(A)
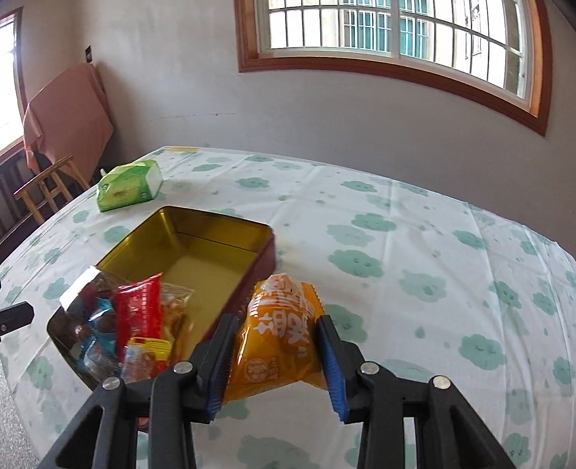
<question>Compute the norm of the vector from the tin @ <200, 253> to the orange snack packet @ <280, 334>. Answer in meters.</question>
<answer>0.246 m</answer>
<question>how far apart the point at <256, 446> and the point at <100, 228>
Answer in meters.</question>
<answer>0.436 m</answer>
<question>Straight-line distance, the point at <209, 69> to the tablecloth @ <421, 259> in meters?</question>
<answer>1.437 m</answer>
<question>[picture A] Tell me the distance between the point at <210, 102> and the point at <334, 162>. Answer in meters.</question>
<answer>0.806 m</answer>
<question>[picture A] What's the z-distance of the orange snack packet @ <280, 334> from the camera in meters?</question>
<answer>0.089 m</answer>
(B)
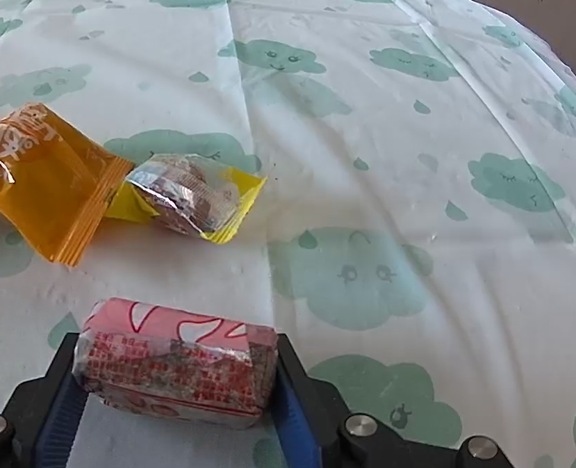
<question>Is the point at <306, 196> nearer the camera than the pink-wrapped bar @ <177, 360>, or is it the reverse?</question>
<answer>the pink-wrapped bar @ <177, 360></answer>
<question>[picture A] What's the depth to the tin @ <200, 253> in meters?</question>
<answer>0.308 m</answer>
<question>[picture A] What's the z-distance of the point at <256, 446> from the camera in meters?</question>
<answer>0.137 m</answer>
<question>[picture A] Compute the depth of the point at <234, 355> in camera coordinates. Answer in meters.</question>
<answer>0.089 m</answer>
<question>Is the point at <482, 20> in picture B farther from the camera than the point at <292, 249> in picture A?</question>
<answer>yes</answer>
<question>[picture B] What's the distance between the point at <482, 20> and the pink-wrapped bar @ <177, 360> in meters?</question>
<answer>0.479 m</answer>
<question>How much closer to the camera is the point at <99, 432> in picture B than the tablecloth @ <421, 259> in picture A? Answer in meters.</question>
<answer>0.195 m</answer>
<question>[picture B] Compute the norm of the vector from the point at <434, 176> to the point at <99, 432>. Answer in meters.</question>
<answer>0.181 m</answer>
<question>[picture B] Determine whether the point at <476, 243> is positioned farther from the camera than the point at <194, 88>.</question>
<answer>no</answer>
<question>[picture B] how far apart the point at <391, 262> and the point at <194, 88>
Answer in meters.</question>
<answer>0.139 m</answer>
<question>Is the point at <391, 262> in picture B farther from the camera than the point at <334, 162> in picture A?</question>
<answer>no</answer>
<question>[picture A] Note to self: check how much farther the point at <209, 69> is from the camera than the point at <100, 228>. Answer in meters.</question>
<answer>0.779 m</answer>
